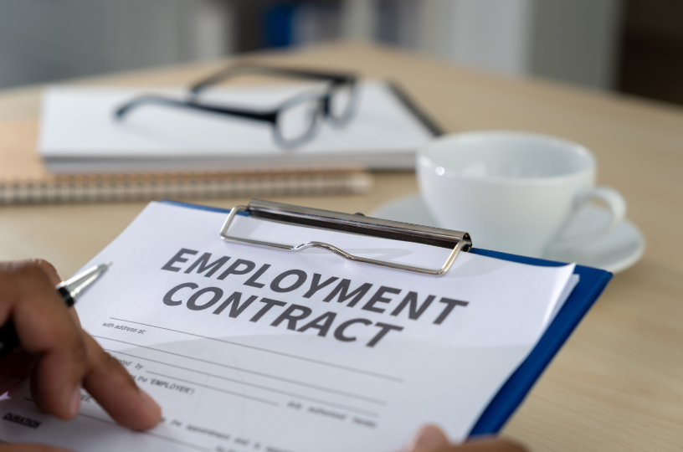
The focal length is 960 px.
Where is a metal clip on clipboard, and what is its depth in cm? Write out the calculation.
Pixel: (351, 227)
Opposite edges: (228, 217), (469, 247)
Span in pixels = sqrt((469 - 228)**2 + (247 - 217)**2) = 243 px
Actual span ~ 12.3 cm
Distance = focal length * actual span / span in pixels = 960 * 12.3 / 243 = 48.6 cm
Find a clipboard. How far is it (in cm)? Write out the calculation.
Pixel: (453, 243)
Opposite edges: (165, 202), (563, 343)
Span in pixels = sqrt((563 - 165)**2 + (343 - 202)**2) = 422 px
Actual span ~ 19.7 cm
Distance = focal length * actual span / span in pixels = 960 * 19.7 / 422 = 44.8 cm
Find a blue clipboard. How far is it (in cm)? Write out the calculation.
Pixel: (540, 351)
Opposite edges: (165, 200), (560, 344)
Span in pixels = sqrt((560 - 165)**2 + (344 - 200)**2) = 420 px
Actual span ~ 18.5 cm
Distance = focal length * actual span / span in pixels = 960 * 18.5 / 420 = 42.3 cm
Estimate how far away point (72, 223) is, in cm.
71.5
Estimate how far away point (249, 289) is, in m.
0.467
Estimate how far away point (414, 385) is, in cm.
41.7
